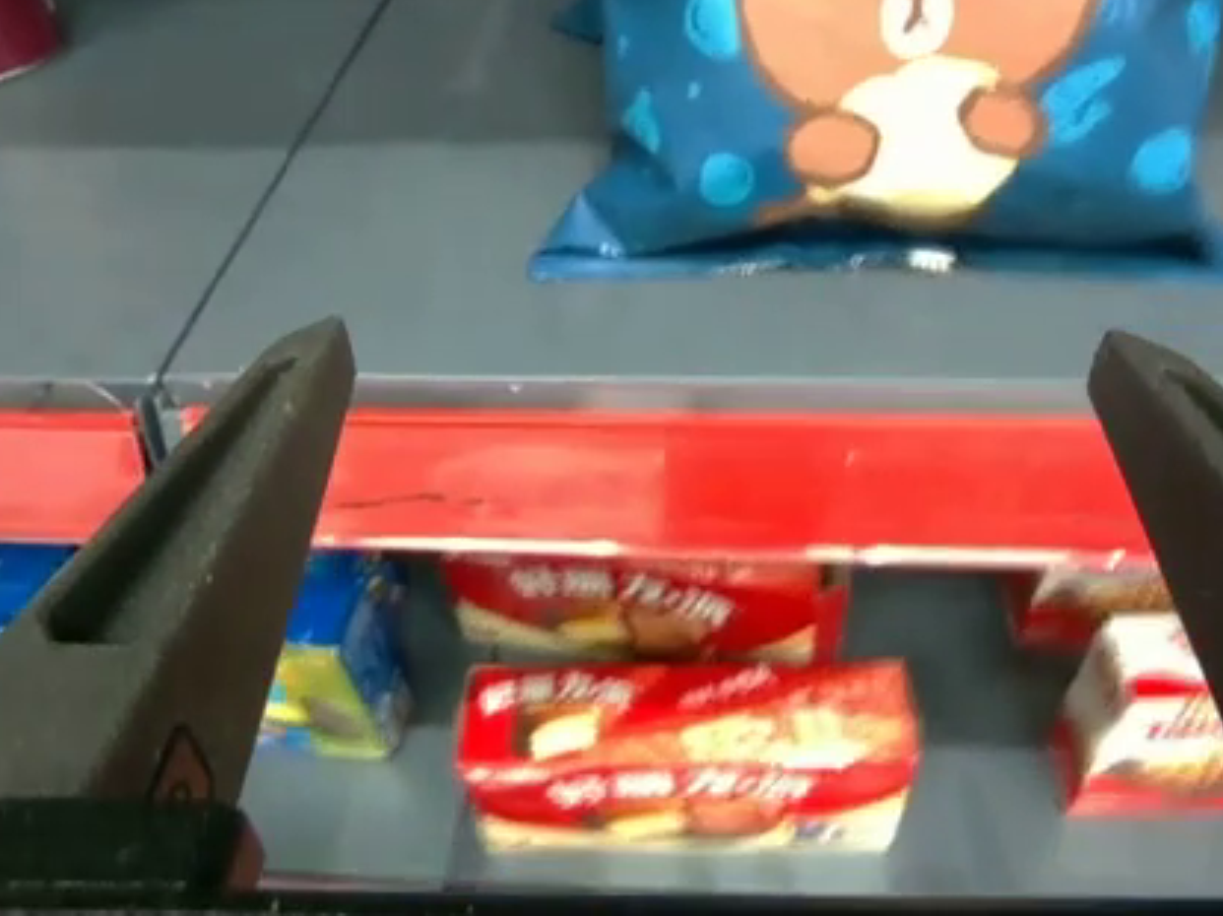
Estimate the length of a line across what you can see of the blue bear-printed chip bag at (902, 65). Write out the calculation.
Actual size ≈ 15.9 cm
Edges: (607, 65), (1212, 65)
Size in pixels = 1212 − 607 = 605 px
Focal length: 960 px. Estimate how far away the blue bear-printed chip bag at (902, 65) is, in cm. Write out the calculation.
Distance = focal length × actual size / size in pixels = 960 × 15.9 / 605 = 25.2 cm
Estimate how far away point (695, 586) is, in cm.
59.1
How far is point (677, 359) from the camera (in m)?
0.26
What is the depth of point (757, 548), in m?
0.27
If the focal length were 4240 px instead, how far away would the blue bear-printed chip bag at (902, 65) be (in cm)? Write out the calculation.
Distance = focal length × actual size / size in pixels = 4240 × 15.9 / 605 = 111.4 cm
